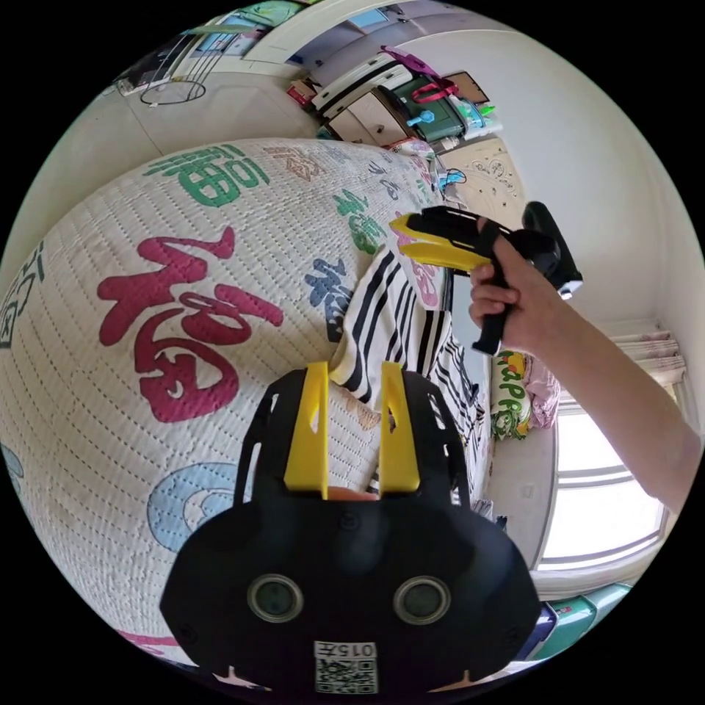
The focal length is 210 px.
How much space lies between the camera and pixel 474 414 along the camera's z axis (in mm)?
468

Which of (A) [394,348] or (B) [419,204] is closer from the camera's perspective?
(A) [394,348]

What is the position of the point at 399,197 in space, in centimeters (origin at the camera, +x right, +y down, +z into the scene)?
(8.5, -31.6, 32.6)

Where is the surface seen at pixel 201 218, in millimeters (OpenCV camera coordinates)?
(-93, -84, 85)

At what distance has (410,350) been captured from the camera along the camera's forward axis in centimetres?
24.9

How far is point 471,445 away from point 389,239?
0.493m

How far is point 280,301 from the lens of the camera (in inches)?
5.10

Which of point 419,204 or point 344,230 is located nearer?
point 344,230

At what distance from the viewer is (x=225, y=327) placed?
10.0cm

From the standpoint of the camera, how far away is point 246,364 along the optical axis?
0.109 metres

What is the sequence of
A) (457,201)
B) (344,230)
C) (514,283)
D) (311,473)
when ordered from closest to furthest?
(311,473)
(514,283)
(344,230)
(457,201)

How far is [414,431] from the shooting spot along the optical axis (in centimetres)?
7.7

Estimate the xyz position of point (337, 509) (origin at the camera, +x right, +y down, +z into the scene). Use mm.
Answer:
(-5, 42, 48)

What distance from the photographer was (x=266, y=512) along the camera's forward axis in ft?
0.151

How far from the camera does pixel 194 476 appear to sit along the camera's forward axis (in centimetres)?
7.7

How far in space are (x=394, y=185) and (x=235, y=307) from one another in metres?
0.411

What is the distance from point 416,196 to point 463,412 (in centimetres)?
53.5

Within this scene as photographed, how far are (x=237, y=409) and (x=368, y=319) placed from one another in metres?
0.139

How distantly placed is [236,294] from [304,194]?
0.128m

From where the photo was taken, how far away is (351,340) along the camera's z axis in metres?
0.160

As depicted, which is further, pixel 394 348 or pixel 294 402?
pixel 394 348

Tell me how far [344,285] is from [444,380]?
0.231m

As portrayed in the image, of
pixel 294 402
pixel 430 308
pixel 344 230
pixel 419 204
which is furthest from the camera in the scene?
pixel 419 204
